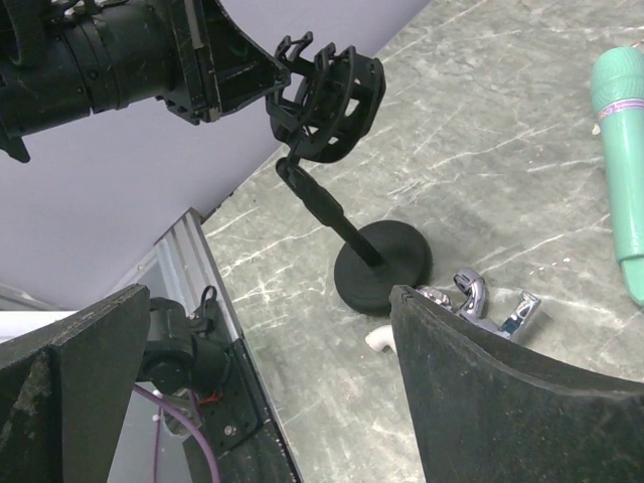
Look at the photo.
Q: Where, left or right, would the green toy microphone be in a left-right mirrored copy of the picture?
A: left
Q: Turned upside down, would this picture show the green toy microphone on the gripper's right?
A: no
